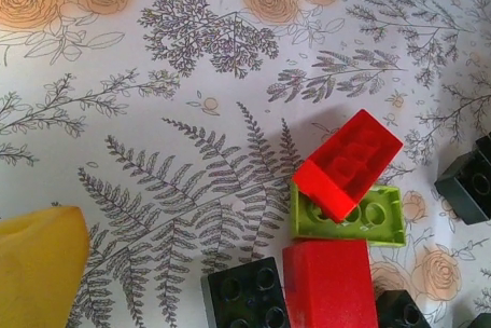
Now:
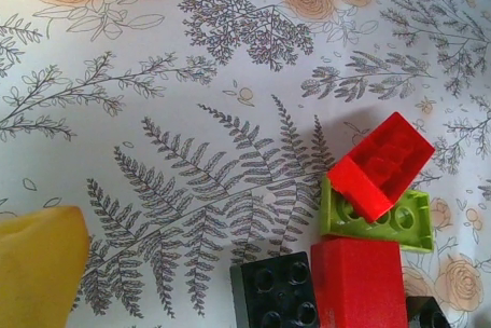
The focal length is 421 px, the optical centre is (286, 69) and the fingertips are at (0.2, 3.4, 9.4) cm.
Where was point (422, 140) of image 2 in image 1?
[390, 136]
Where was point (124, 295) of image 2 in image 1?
[94, 315]
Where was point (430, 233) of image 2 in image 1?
[402, 227]
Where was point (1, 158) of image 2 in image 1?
out of view
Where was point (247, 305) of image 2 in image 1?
[215, 315]
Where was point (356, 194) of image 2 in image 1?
[322, 196]
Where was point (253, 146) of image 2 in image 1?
[220, 155]
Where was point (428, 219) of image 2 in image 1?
[399, 213]
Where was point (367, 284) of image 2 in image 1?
[336, 284]
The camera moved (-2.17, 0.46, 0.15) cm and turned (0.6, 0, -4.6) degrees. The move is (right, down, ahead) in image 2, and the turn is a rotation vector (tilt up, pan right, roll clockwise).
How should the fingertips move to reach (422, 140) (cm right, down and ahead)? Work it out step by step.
Same point in image 1: (390, 136)
Lens distortion: small
Corrected for the turn = (390, 136) rotated by (-0.6, 0, 4.6) degrees = (384, 149)
Shift in x = 384 − 422 = -38 px
Pixels from centre = 384 − 286 = 98 px
Depth = (focal length × move right − pixels from centre × move ahead) ÷ shift = (421 × (-2.17) − 98 × 0.15) ÷ (-38) = (-913.57 − 14.7) ÷ (-38) = -928.27 ÷ (-38) = 24.4 cm
Right of the camera = (x − centre x) × depth ÷ focal length = (422 − 286) × 24.4 ÷ 421 = 7.9 cm
Down from the camera = (y − centre y) × depth ÷ focal length = (140 − 69) × 24.4 ÷ 421 = 4.1 cm
Offset = (right, down, depth) − fingertips = (7.9, 4.1, 24.4) − (0.2, 3.4, 9.4) = (7.7, 0.7, 15.0) cm
Between the fingers? no
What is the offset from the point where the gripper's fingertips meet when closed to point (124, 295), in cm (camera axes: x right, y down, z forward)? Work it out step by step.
Same point in image 1: (94, 315)
Lens distortion: small
Corrected for the turn = (94, 315) rotated by (-0.6, 0, 4.6) degrees = (73, 305)
Shift in x = 73 − 124 = -51 px
Pixels from centre = 73 − 286 = -213 px
Depth = (focal length × move right − pixels from centre × move ahead) ÷ shift = (421 × (-2.17) − (-213) × 0.15) ÷ (-51) = (-913.57 − (-31.95)) ÷ (-51) = -881.62 ÷ (-51) = 17.3 cm
Right of the camera = (x − centre x) × depth ÷ focal length = (124 − 286) × 17.3 ÷ 421 = -6.7 cm
Down from the camera = (y − centre y) × depth ÷ focal length = (295 − 69) × 17.3 ÷ 421 = 9.3 cm
Offset = (right, down, depth) − fingertips = (-6.7, 9.3, 17.3) − (0.2, 3.4, 9.4) = (-6.9, 5.9, 7.9) cm
Between the fingers? no
